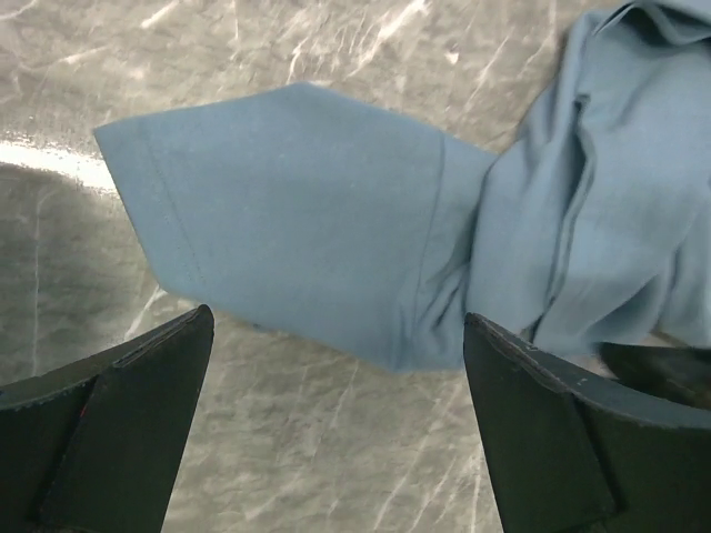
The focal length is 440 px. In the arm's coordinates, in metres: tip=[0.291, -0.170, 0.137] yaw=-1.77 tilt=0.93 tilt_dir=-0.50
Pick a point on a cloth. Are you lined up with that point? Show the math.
Cloth: pixel (300, 208)
Going straight down, the gripper lands at: (270, 296)
Offset right in the image ~ 0.018 m
Offset up in the image ~ 0.055 m
Image right, in the arm's axes = (cos(yaw), sin(yaw)) = (cos(-1.77), sin(-1.77)) = (-0.198, -0.980)
Image up, in the arm's axes = (-sin(yaw), cos(yaw)) = (0.980, -0.198)
Move = offset right * image right + offset up * image up = 0.018 * (-0.198, -0.980) + 0.055 * (0.980, -0.198) = (0.050, -0.029) m
Target = tip + move = (0.291, -0.170) + (0.050, -0.029) = (0.341, -0.199) m
Distance to move = sqrt(0.050**2 + (-0.029)**2) = 0.058 m
Lined up (within 0.02 m)? 0.058 >= 0.02, so no
